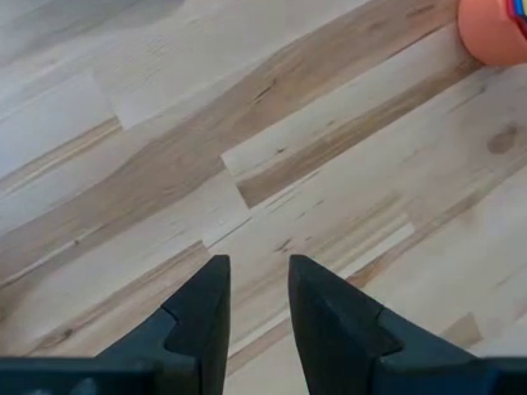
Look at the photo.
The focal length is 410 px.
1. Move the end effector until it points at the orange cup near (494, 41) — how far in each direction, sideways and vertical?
7.2 inches to the right and 2.6 inches up
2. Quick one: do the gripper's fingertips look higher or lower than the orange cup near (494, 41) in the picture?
lower
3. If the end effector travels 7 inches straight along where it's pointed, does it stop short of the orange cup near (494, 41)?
yes
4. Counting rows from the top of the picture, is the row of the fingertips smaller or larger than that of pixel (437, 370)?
smaller
